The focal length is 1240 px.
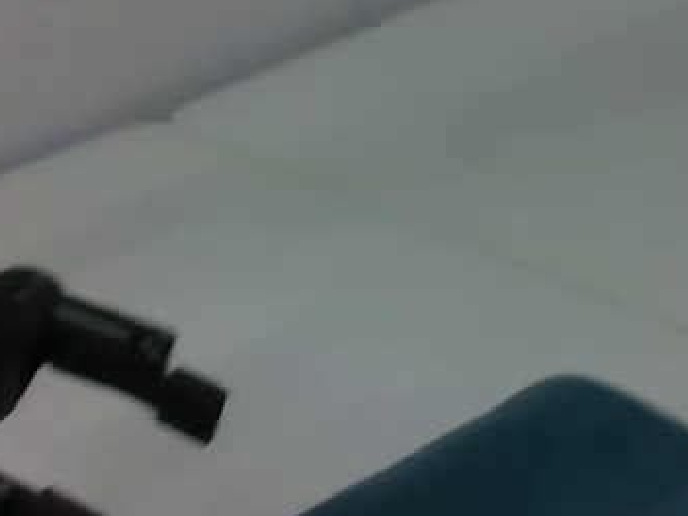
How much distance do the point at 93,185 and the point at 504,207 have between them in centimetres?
30.4

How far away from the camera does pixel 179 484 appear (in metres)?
0.528

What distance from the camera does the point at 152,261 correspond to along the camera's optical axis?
735mm

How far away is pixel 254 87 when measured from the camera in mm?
975

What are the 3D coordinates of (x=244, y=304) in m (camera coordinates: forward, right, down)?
(0.668, -0.053, 0.025)

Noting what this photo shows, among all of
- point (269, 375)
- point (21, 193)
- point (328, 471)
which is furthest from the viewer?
point (21, 193)

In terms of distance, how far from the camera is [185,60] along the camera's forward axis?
3.237 feet

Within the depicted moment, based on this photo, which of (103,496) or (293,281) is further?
(293,281)

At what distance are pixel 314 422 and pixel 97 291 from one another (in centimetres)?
21.1

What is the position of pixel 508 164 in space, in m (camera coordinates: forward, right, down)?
(0.760, 0.101, -0.057)

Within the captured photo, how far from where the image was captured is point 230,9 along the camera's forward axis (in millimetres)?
994

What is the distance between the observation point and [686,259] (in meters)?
0.612

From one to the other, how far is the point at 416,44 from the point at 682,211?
1.270ft

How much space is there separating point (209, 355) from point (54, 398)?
7.8 cm

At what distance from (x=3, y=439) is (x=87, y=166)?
1.093ft

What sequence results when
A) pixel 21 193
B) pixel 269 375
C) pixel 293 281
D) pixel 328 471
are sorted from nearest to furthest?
1. pixel 328 471
2. pixel 269 375
3. pixel 293 281
4. pixel 21 193

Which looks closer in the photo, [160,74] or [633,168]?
[633,168]

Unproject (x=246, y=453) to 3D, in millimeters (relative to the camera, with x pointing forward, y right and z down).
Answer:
(538, -42, 85)

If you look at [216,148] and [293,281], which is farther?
[216,148]

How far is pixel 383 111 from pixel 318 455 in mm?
402

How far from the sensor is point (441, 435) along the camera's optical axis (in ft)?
1.712

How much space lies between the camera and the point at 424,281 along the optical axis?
25.27 inches

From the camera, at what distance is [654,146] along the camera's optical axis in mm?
735
